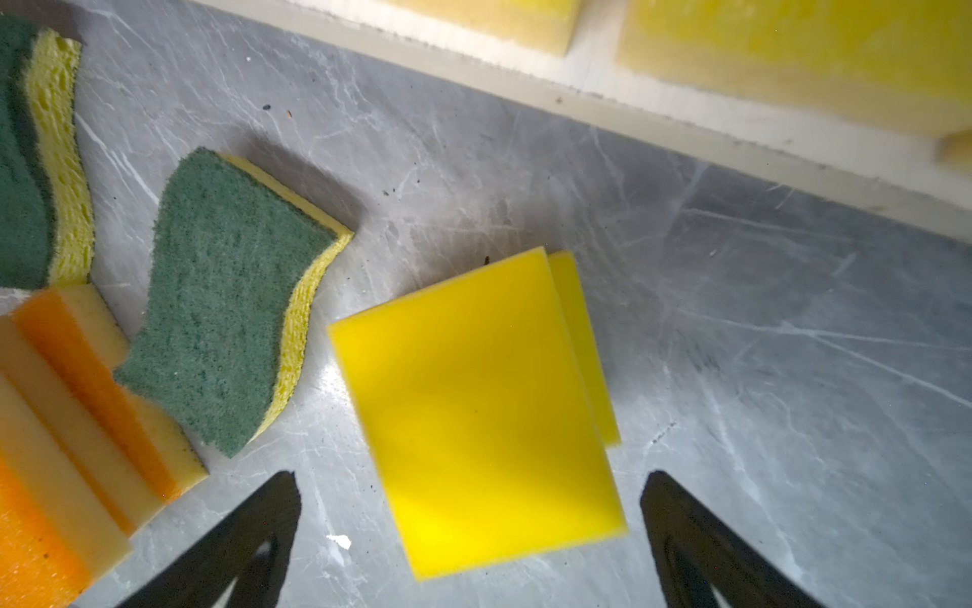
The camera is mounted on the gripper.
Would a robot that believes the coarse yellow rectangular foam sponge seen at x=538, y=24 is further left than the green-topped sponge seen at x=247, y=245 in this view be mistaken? yes
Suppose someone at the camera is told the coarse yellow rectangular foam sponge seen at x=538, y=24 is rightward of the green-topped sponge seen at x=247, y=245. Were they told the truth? yes
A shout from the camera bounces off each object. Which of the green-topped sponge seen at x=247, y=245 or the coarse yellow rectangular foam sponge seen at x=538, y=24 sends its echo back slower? the green-topped sponge
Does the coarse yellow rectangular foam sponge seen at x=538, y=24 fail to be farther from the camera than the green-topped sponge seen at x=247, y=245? yes
